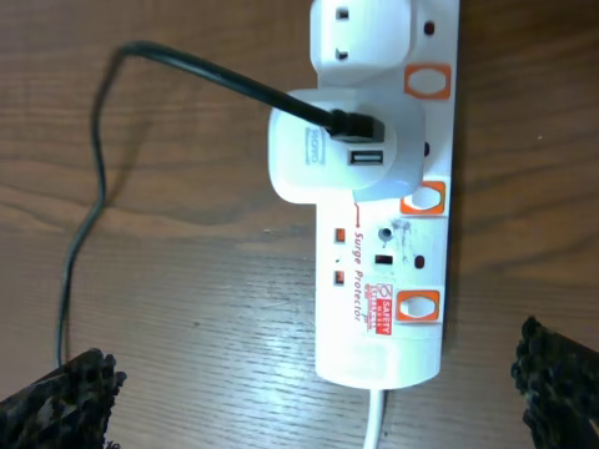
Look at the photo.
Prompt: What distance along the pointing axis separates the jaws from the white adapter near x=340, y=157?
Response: 3.7 in

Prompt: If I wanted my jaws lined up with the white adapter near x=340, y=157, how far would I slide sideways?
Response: right: 0.7 in

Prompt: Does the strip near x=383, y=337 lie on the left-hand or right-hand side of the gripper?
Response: right

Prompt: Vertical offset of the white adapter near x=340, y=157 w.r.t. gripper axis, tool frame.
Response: up: 1.0 in

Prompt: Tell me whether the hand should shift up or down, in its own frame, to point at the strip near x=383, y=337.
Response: down

